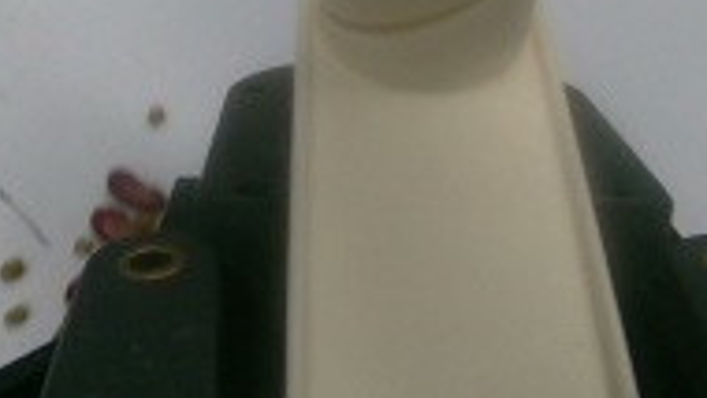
Query: I want to know how far the spot at (321, 176) is from the camera. Use mm. Answer in a sentence.
Result: The camera is 83 millimeters from the spot at (321, 176).
Query: Tell me how far into the scene the spot at (199, 351) sits, measured from the camera. Use mm. Answer in a sentence.
Result: I'd say 62 millimeters.
Query: What's the camera's distance to the spot at (143, 150), in mm? Tell me briefly.
Result: Roughly 206 millimeters from the viewpoint.
